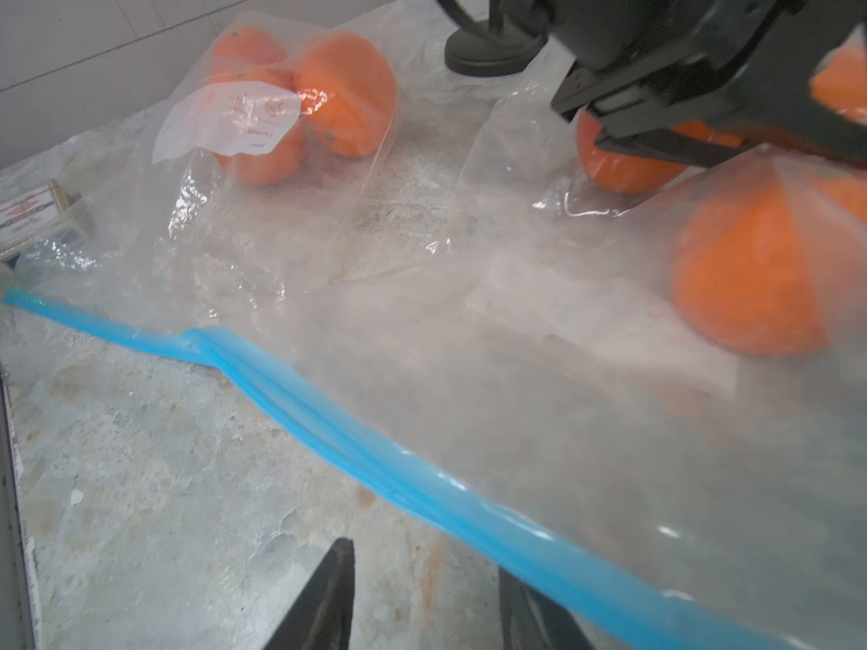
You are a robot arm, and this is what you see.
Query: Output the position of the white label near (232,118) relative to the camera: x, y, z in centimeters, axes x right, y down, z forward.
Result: (-14.0, -14.5, 26.0)
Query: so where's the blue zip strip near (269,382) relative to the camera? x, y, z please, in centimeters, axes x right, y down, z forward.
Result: (-8.8, 2.4, 20.0)
